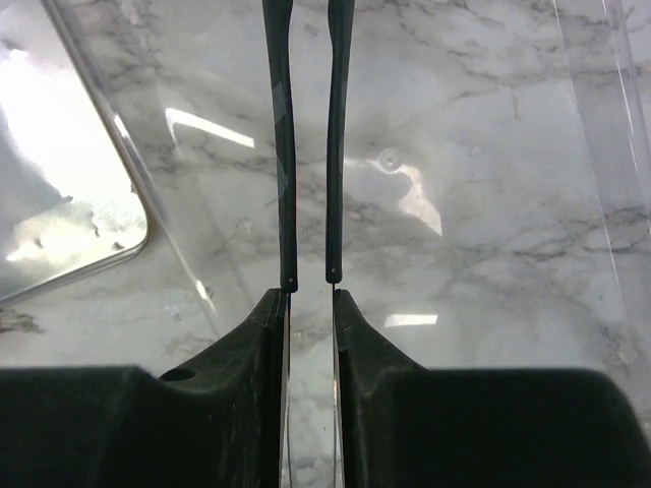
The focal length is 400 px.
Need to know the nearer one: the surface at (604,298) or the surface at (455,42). the surface at (455,42)
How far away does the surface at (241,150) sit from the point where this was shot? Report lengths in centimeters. around 21 centimetres
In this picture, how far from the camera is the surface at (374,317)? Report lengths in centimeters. around 24 centimetres
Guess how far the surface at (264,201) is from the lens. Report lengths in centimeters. around 22 centimetres
